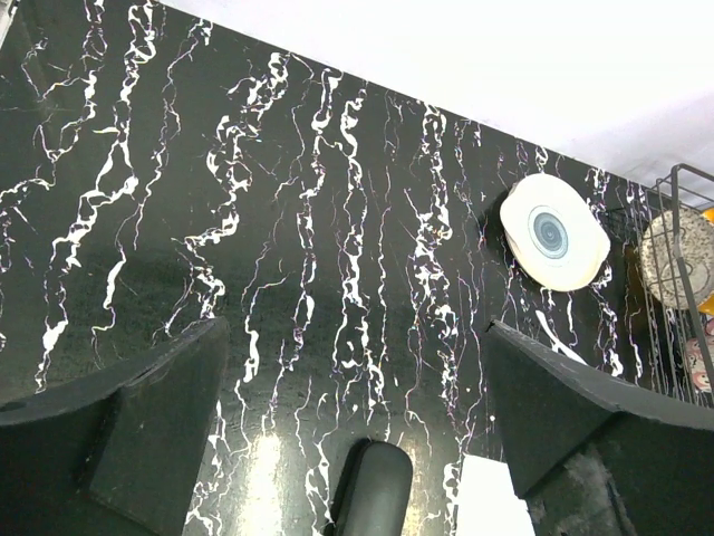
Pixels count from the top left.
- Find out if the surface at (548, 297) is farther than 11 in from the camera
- Yep.
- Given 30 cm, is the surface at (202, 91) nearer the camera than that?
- Nope.
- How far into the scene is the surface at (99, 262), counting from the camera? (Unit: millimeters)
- ~416 mm.
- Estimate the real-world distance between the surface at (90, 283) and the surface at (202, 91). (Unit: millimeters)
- ~256 mm.
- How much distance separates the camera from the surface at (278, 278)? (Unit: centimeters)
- ~48.4 cm.
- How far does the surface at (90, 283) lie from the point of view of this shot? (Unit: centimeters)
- ~40.8 cm.
